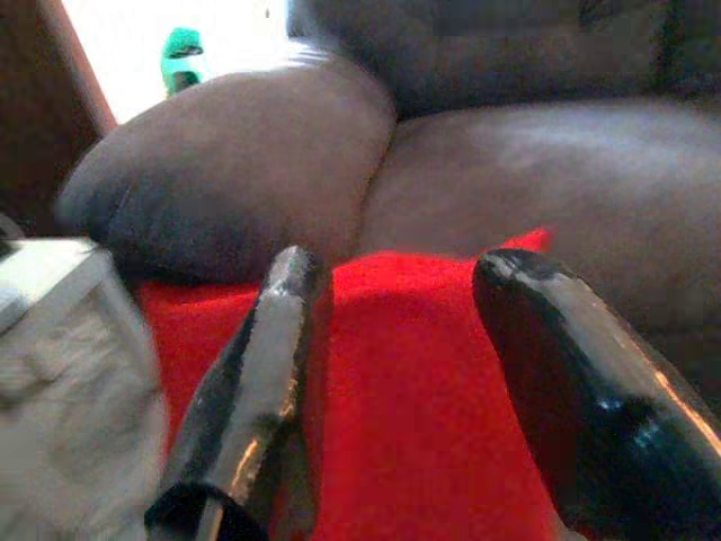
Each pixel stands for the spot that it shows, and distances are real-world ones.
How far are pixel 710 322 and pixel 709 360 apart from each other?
1.36 inches

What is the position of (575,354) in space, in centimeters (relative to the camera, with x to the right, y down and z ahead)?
(3.0, 1.3, 6.2)

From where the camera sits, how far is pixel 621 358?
0.060m

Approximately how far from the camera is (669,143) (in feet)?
1.740

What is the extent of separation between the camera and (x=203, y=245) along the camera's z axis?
0.391m

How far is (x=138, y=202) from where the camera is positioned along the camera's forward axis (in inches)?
15.26

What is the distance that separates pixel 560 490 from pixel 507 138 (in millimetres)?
592

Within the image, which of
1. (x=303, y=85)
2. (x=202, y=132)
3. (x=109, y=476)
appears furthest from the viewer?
(x=109, y=476)

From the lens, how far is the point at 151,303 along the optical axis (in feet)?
1.341

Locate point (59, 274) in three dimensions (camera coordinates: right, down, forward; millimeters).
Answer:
(-452, 18, 687)

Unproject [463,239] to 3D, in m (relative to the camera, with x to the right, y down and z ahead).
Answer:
(0.108, -0.023, 0.457)

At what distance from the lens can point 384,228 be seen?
0.490 m

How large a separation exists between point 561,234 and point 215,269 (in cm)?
32.8

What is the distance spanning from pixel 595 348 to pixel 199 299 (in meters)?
0.373

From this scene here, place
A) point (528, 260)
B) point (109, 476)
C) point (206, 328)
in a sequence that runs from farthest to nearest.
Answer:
point (109, 476), point (206, 328), point (528, 260)

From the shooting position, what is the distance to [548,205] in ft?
1.530

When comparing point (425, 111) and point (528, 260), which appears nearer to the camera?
point (528, 260)

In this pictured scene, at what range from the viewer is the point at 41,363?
0.934 m

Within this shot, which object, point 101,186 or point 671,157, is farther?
point 671,157

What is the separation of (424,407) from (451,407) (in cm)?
2.0

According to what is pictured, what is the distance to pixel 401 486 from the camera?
1.092 feet

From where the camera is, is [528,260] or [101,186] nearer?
[528,260]
